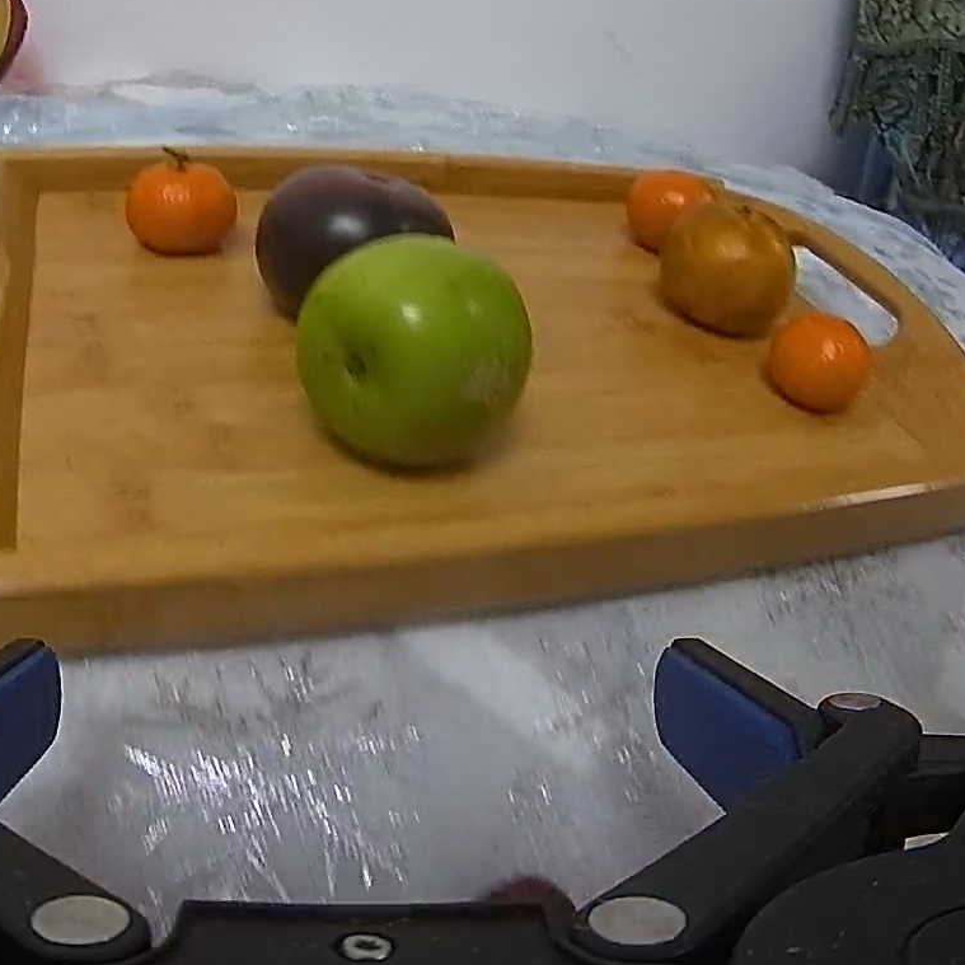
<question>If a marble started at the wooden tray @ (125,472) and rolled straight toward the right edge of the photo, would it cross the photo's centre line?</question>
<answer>yes</answer>
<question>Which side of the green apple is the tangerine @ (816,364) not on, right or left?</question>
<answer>left</answer>
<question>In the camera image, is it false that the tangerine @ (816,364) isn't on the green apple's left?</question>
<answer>no</answer>
